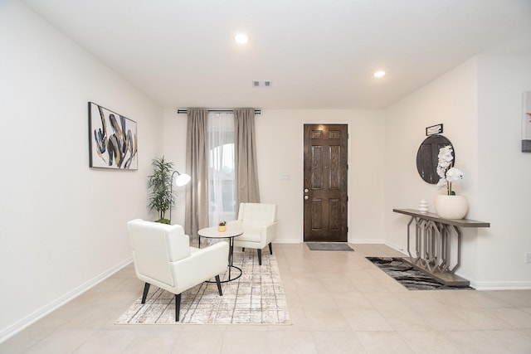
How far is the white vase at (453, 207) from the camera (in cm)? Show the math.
Edges: (434, 206), (468, 206)
Real size ~ 39.0 cm
Size in pixels = 468 - 434 = 34 px
Focal length ~ 230 px
Depth = focal length * real size / size in pixels = 230 * 39.0 / 34 = 263.8 cm
